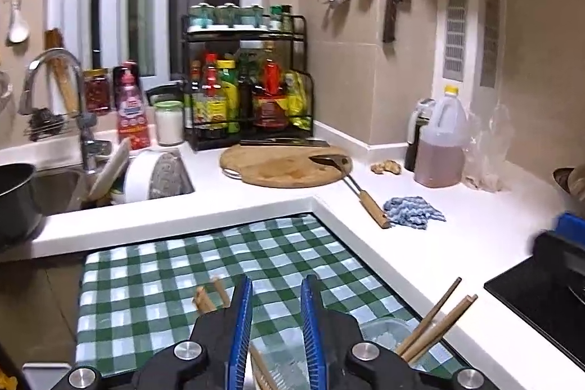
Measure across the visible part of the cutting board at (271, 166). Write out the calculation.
Real size ≈ 28.3 cm
Opposite edges: (220, 166), (333, 167)
Apparent size = √((333 - 220)² + (167 - 166)²) = 113 px
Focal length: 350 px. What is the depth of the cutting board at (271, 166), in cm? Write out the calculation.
Distance = focal length · real size / apparent size = 350 · 28.3 / 113 = 87.7 cm
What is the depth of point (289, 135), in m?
1.11
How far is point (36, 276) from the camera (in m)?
0.57
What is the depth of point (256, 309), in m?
0.49
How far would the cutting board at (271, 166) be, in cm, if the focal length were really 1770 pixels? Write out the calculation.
Distance = focal length · real size / apparent size = 1770 · 28.3 / 113 = 443.3 cm
